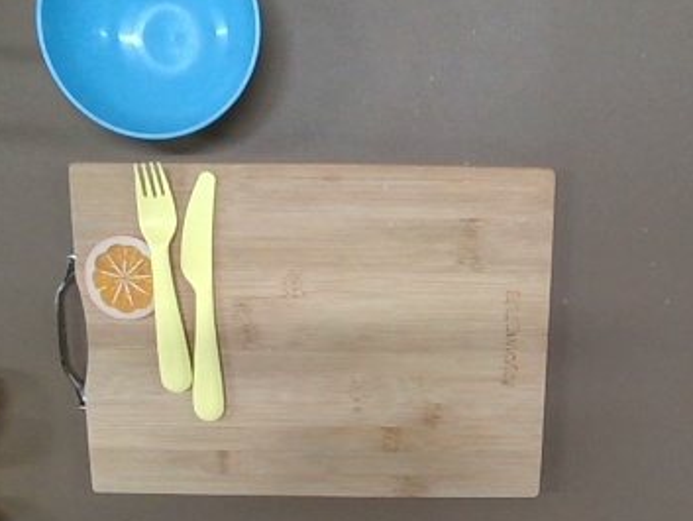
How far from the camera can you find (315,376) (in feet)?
1.76

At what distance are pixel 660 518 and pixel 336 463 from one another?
249 millimetres

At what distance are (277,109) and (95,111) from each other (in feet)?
0.38

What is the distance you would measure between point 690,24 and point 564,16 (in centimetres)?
8.5

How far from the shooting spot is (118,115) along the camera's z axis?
0.49 metres

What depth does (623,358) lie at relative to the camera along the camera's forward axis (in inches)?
21.04

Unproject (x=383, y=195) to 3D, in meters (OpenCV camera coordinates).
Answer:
(0.026, -0.043, 0.518)

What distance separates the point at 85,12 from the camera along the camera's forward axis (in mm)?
498

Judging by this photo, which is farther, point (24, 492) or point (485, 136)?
point (24, 492)

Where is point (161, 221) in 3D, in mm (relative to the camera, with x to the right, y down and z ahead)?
(-123, -25, 525)

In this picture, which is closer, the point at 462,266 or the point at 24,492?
the point at 462,266

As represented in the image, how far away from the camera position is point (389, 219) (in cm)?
52.0

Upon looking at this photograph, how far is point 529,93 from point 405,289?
0.16 metres

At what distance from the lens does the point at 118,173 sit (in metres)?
0.53

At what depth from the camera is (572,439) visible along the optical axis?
0.54m

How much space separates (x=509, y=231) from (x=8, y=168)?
0.35 meters

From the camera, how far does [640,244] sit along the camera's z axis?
0.53 meters

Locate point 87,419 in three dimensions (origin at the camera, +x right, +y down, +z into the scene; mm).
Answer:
(-185, 114, 551)

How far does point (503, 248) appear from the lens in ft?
1.70

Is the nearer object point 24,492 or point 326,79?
point 326,79

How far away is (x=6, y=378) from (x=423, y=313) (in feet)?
1.00
